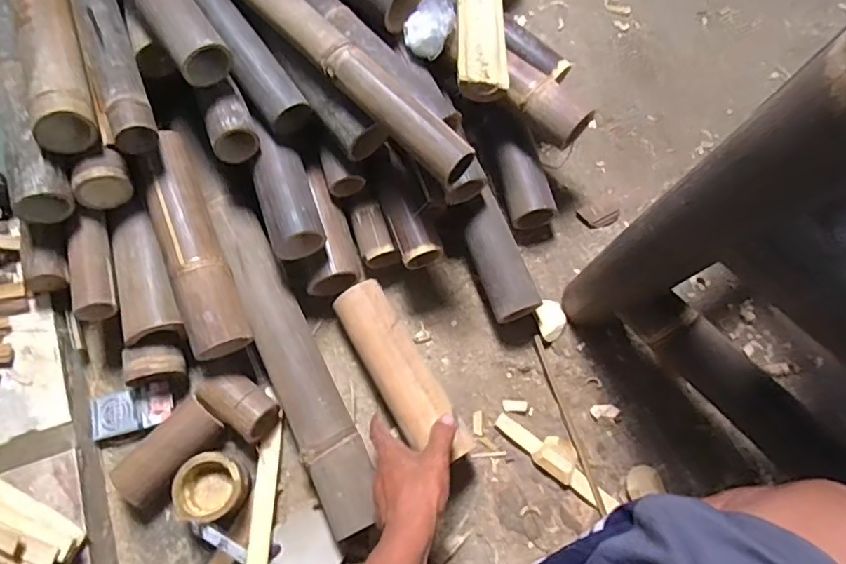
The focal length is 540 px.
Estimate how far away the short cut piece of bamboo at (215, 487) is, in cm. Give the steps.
Opposite edges: (170, 488), (250, 488)
Physical size ≈ 9.3 cm
Size in pixels = 250 - 170 = 80 px
Depth = focal length * physical size / size in pixels = 540 * 9.3 / 80 = 62.8 cm
